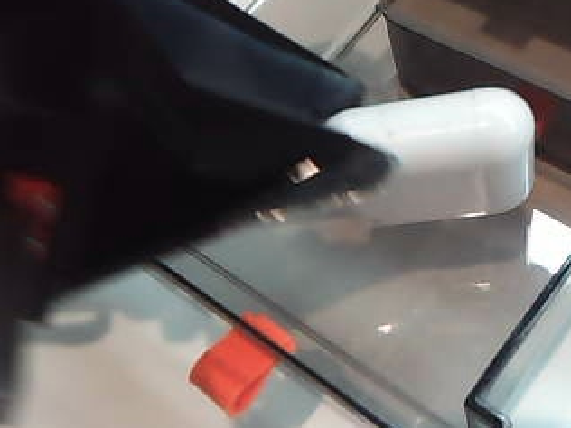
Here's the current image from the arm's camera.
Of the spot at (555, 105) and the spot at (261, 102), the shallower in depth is the spot at (261, 102).
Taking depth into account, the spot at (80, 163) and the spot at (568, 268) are 104 mm apart.
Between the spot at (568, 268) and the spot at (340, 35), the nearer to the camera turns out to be the spot at (568, 268).
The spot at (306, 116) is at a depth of 189 mm.
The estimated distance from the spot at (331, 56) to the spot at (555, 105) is 74 mm.
